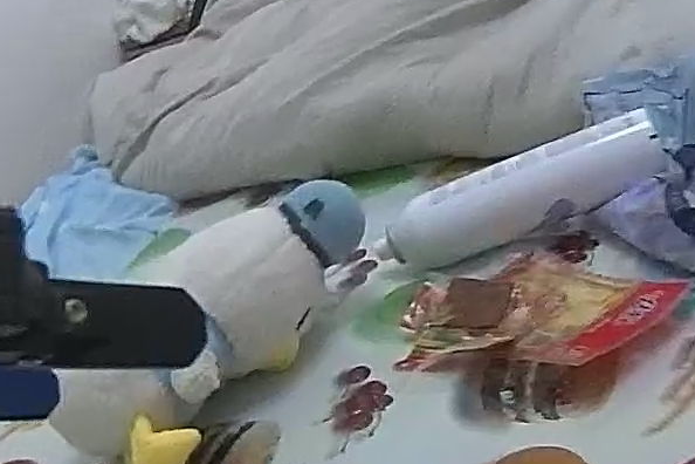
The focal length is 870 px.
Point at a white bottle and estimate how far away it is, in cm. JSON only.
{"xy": [565, 177], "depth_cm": 64.0}
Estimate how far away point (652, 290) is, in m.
0.56
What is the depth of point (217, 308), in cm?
55.2
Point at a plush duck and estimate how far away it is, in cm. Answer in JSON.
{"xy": [254, 267], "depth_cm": 56.6}
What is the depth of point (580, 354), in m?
0.52
